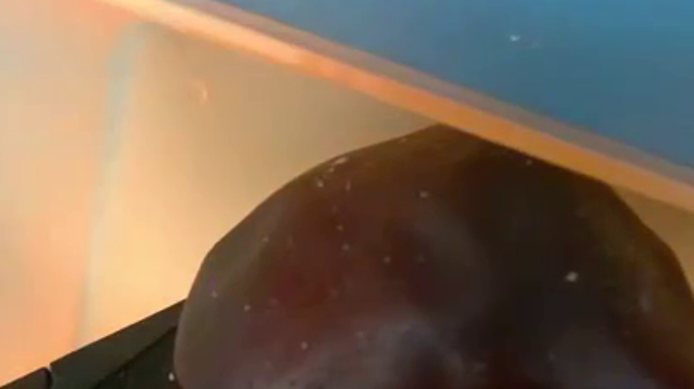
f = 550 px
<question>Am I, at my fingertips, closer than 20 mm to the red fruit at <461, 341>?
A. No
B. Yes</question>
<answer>A</answer>
